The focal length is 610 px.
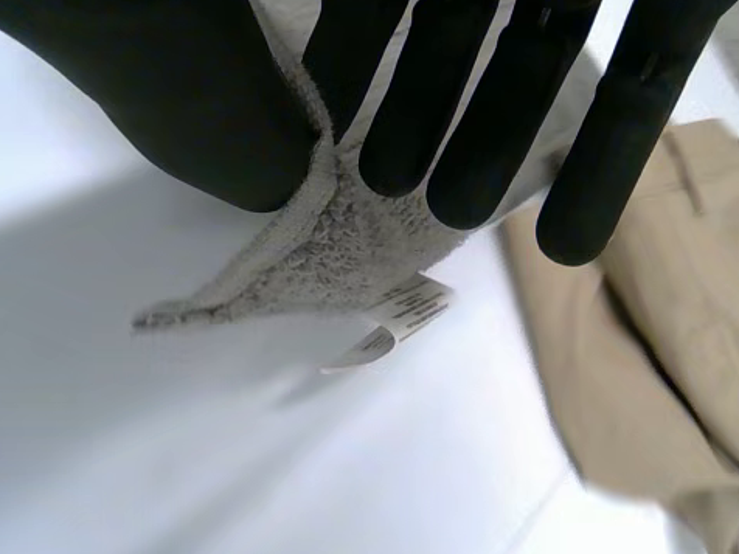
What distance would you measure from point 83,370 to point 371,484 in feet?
0.370

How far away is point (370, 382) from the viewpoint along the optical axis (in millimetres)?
251

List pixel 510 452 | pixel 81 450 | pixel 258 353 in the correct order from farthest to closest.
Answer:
1. pixel 510 452
2. pixel 258 353
3. pixel 81 450

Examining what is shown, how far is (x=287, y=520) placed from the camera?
217 mm

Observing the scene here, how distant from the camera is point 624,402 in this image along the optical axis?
0.295 m

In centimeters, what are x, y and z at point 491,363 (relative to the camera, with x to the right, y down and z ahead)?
(5.8, 4.1, 29.1)

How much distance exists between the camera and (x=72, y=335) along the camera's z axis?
19.3 centimetres

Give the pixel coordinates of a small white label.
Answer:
(398,320)

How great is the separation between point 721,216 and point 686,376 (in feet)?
0.317

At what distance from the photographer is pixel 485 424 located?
0.279 metres

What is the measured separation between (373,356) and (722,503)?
187 millimetres

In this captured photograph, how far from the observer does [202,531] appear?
0.655 feet

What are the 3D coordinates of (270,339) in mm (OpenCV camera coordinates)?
(-37, 23, 231)

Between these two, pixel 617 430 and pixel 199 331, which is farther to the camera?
pixel 617 430

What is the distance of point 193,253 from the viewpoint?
0.222 m

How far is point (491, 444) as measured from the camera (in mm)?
279

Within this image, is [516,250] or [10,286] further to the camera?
[516,250]

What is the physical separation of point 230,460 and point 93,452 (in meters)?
0.043
